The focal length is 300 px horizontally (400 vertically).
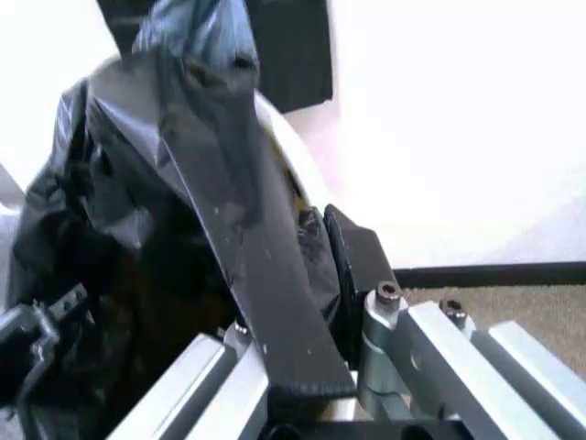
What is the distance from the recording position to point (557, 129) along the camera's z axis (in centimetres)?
45.9

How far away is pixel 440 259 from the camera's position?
0.652 metres

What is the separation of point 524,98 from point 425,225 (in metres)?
0.230

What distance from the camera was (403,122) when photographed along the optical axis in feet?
1.581

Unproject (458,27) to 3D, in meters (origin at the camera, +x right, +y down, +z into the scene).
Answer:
(0.226, -0.195, 0.397)

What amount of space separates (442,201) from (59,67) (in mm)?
700

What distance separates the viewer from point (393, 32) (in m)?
0.410

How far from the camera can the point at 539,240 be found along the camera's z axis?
59.0 centimetres

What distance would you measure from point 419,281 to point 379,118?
350 millimetres

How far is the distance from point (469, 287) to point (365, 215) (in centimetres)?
29.4

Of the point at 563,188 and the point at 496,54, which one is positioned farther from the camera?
the point at 563,188

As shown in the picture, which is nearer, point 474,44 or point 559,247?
point 474,44

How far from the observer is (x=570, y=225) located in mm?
559

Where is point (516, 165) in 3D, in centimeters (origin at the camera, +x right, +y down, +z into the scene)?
(38.6, -7.0, 50.3)

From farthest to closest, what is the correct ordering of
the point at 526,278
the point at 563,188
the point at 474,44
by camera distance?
the point at 526,278 > the point at 563,188 > the point at 474,44

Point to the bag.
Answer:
[246,275]

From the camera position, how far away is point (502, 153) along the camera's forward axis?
493mm

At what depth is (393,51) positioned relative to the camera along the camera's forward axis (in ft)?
1.392
